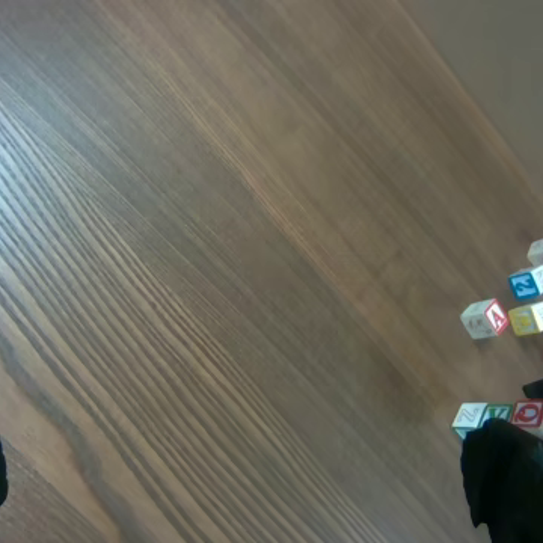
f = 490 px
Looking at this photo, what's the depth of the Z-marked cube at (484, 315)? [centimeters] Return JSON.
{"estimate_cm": 49.9}
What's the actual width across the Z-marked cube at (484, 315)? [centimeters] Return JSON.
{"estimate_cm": 4.0}
